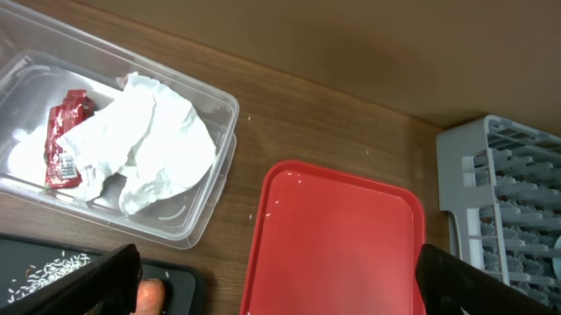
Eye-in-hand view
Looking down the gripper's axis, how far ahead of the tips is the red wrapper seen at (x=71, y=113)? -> around 27.9 cm
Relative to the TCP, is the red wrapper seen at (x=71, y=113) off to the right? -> no
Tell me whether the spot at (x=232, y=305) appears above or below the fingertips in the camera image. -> below
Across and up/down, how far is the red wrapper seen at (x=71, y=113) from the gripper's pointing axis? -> left by 26.9 cm; down by 3.5 cm
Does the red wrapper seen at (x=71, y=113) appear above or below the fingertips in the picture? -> above
